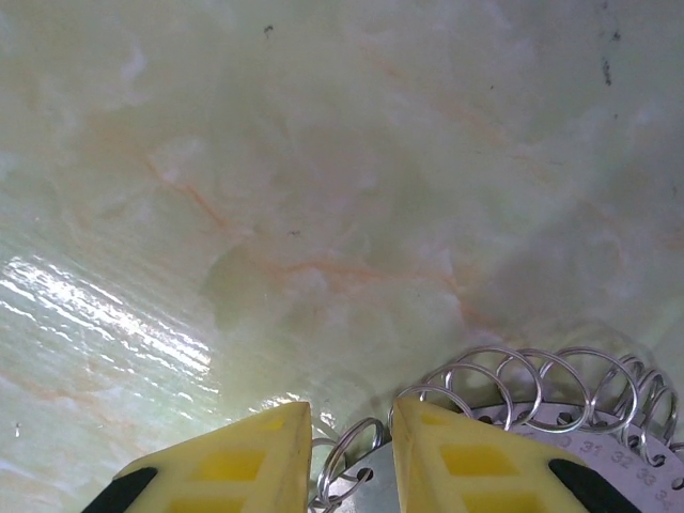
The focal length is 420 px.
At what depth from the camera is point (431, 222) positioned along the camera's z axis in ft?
0.330

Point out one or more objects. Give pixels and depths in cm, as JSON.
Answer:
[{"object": "grey numbered plate", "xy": [534, 422], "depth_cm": 11.6}]

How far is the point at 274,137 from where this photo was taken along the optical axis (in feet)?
0.302

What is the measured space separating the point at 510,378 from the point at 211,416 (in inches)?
3.13

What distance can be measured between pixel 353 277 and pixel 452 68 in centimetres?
5.3

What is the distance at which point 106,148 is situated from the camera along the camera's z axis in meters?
0.088

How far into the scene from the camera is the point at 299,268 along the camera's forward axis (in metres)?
0.099

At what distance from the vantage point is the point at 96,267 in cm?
9.3

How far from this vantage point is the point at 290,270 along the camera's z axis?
0.324 feet

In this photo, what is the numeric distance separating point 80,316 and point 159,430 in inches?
1.34

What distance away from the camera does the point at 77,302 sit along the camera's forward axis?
0.309ft

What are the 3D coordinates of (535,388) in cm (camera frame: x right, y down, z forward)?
(5.3, 3.6, 11.5)

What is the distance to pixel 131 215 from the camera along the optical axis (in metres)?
0.092

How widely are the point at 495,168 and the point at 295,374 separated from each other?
0.071m

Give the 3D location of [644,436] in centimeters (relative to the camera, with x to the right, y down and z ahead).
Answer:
(8.9, 5.3, 12.3)
